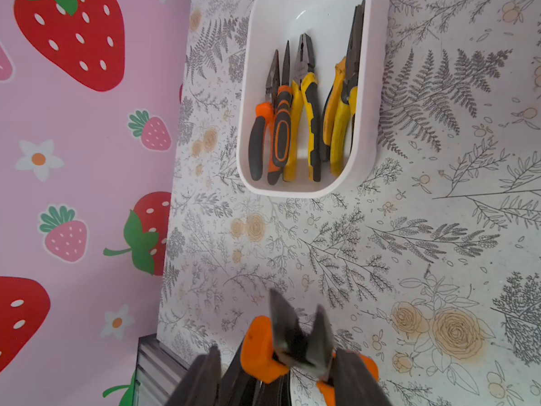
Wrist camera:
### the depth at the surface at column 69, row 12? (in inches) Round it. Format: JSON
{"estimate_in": 21}

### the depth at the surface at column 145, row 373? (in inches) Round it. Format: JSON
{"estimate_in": 24}

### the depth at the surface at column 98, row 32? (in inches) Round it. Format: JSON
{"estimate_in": 22}

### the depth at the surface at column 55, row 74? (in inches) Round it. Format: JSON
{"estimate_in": 20}

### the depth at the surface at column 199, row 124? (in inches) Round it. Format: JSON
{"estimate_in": 22}

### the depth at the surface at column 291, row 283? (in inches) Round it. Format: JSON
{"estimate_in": 15}

